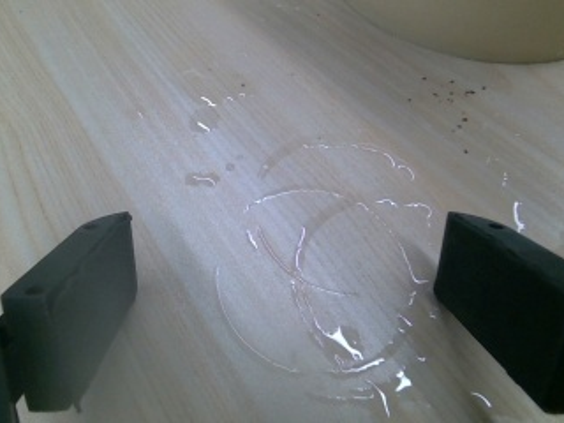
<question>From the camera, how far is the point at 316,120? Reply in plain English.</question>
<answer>From the lens, the point at 316,120 is about 5.2 inches away.</answer>
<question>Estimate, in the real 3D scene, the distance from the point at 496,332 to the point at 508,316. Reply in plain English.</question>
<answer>The point at 496,332 and the point at 508,316 sit about 0.2 inches from each other.</answer>
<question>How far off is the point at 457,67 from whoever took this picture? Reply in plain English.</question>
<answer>Measured from the camera, the point at 457,67 is 5.8 inches away.</answer>
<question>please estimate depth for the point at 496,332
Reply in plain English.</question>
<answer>Relative to the camera, the point at 496,332 sits at a depth of 3.0 inches.</answer>
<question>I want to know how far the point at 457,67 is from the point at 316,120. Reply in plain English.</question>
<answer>The straight-line distance between the point at 457,67 and the point at 316,120 is 2.4 inches.</answer>
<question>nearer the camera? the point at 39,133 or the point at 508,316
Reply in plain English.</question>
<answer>Out of the point at 39,133 and the point at 508,316, closest to the camera is the point at 508,316.</answer>
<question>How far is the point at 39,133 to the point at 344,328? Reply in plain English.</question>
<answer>A straight line from the point at 39,133 to the point at 344,328 would be 4.5 inches long.</answer>
